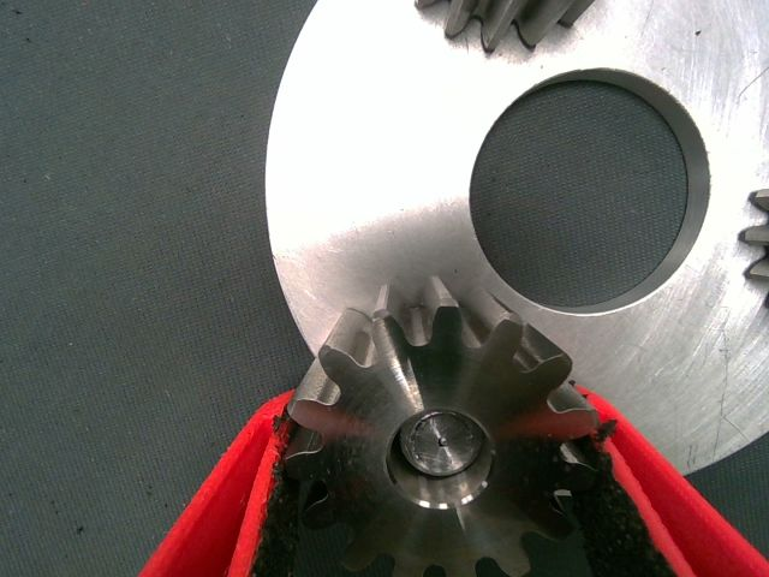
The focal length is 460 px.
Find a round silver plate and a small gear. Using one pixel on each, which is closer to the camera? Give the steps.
Round silver plate: at (388, 107), depth ≈ 9.7 cm
Small gear: at (436, 411), depth ≈ 7.1 cm
Comparison: 7.1 < 9.7
Answer: small gear
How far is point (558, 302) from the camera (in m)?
0.11
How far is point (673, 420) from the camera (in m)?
0.10
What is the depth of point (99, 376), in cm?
11.0
